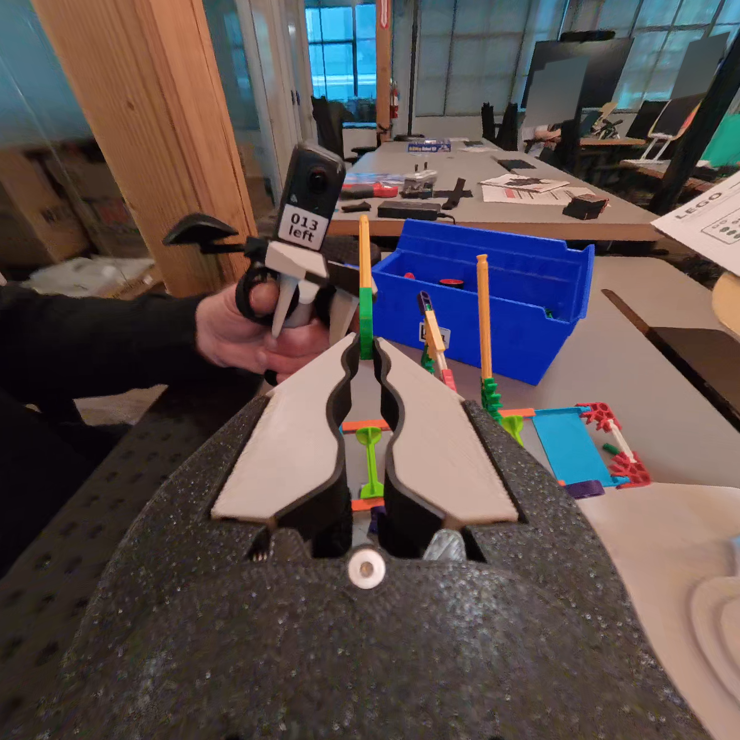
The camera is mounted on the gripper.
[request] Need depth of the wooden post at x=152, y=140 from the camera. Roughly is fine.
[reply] about 52 cm
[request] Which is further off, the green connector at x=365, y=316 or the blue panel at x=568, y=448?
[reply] the blue panel
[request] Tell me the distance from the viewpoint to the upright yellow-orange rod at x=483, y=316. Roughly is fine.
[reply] about 19 cm
